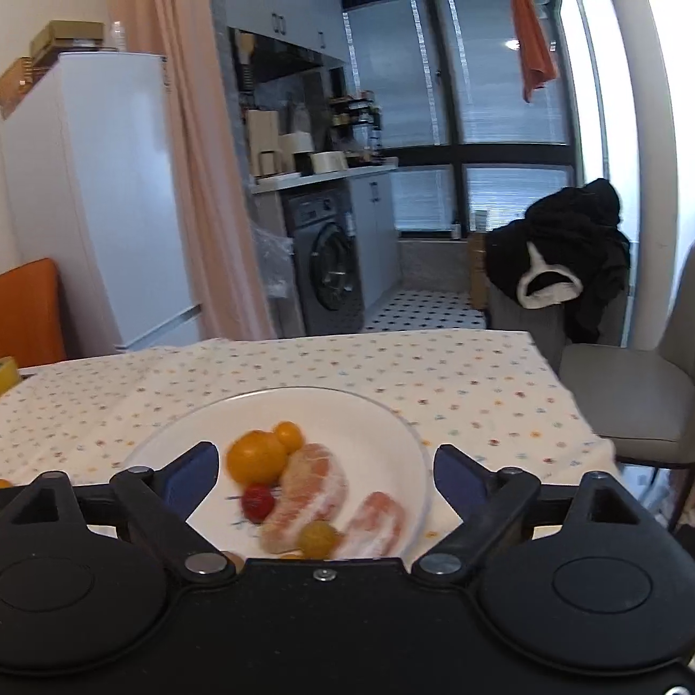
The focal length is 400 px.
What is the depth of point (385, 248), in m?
2.487
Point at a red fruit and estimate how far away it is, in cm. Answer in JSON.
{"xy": [257, 500], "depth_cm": 23.5}
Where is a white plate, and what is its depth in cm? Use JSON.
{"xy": [379, 452], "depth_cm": 25.9}
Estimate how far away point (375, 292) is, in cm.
242.6
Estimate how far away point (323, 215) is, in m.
1.795
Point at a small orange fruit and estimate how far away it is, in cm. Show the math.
Position in the image: (257, 457)
Endpoints: (254, 430), (258, 483)
Apparent span = √((258 - 254)² + (483 - 430)²) = 53 px
Actual span ≈ 3.6 cm
Distance = focal length × actual span / apparent span = 400 × 3.6 / 53 = 27.2 cm
